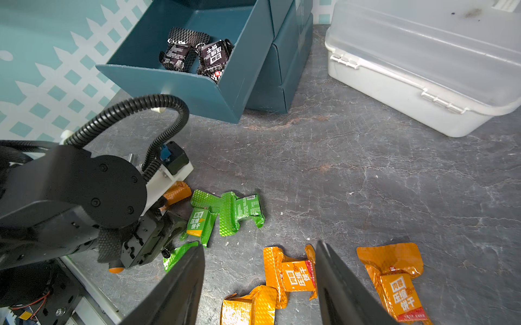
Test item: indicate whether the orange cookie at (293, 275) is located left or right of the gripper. right
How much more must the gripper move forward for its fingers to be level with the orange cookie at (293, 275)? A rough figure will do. 9 centimetres
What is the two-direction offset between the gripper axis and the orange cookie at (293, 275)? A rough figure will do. right: 5 centimetres; down: 15 centimetres
